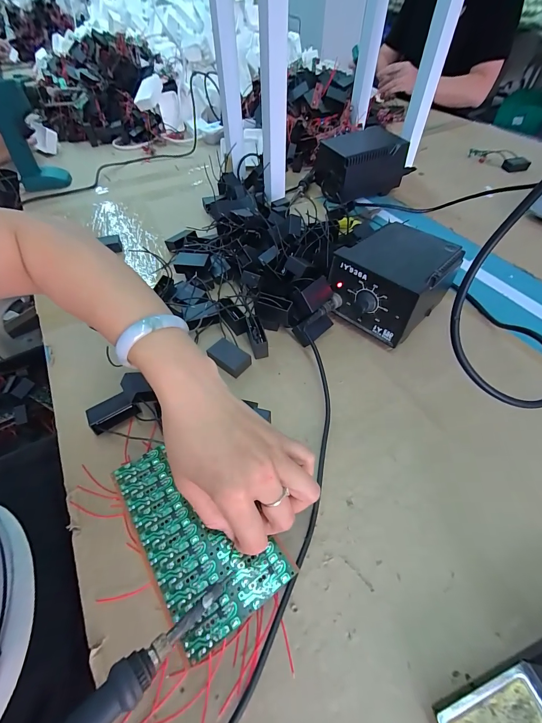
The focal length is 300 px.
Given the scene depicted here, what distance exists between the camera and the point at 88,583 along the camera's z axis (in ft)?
0.79

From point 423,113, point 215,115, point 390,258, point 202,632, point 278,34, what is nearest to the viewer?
point 202,632

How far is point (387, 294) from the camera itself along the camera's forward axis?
1.122 feet

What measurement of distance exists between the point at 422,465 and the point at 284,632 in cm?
18.2

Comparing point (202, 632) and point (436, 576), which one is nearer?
point (202, 632)

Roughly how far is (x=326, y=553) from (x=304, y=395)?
0.505ft

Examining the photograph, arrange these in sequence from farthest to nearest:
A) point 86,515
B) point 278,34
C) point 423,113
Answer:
point 423,113 > point 278,34 > point 86,515

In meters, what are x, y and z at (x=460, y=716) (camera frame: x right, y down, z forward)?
(0.117, 0.218, 0.187)

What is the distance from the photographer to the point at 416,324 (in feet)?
1.30

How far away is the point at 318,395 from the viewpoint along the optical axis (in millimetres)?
346

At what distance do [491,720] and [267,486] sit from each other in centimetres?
19.4

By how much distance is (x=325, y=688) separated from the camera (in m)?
0.21

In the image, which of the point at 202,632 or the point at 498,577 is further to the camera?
the point at 498,577

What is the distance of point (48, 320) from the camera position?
42.2 cm

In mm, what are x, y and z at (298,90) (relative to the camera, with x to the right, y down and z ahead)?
(68, -665, 746)

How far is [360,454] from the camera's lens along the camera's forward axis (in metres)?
0.30

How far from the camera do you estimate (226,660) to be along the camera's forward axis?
8.47 inches

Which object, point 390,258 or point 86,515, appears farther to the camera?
point 390,258

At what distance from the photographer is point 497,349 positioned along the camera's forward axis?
1.297 feet

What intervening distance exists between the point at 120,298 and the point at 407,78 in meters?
1.26

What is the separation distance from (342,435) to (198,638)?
0.20 meters

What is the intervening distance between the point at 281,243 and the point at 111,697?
440 mm

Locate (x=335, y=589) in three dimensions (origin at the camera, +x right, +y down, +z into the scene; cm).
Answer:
(5.1, 18.0, 24.0)
